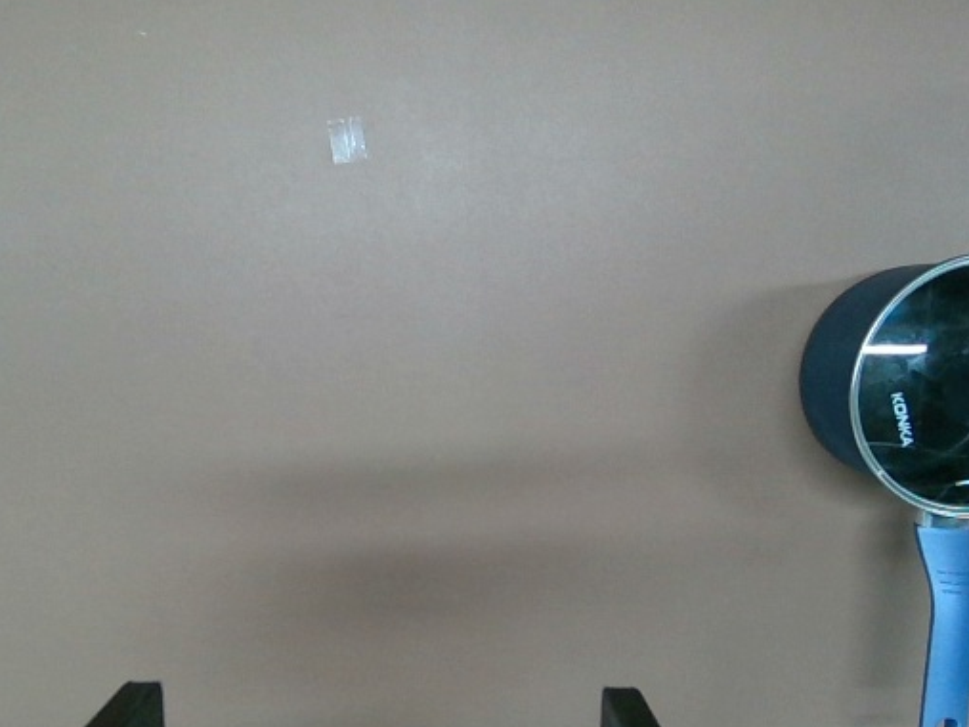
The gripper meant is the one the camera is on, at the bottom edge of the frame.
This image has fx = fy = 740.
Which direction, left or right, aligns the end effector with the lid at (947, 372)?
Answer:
right
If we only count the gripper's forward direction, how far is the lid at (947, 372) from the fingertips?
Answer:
29.7 cm
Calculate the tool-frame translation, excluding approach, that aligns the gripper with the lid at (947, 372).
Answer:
right by 32.8 cm and up by 6.6 cm
